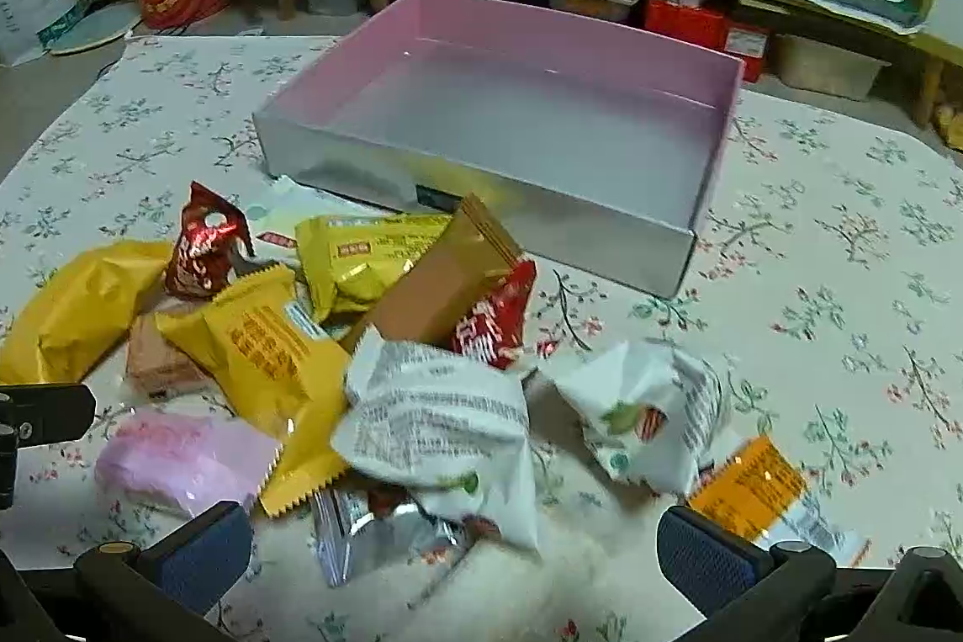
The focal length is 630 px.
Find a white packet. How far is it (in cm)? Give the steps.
Position in the image: (437, 424)
Edge pixels: (348, 399), (533, 466)
Size in pixels = √((533 - 348)² + (466 - 399)²) = 197 px
Actual size ≈ 6.5 cm
Distance from the camera = focal length · actual size / size in pixels = 630 · 6.5 / 197 = 20.8 cm
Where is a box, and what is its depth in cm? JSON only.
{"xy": [582, 128], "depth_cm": 37.9}
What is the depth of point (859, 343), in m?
0.28
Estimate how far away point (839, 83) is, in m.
0.95
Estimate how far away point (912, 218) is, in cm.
34.0
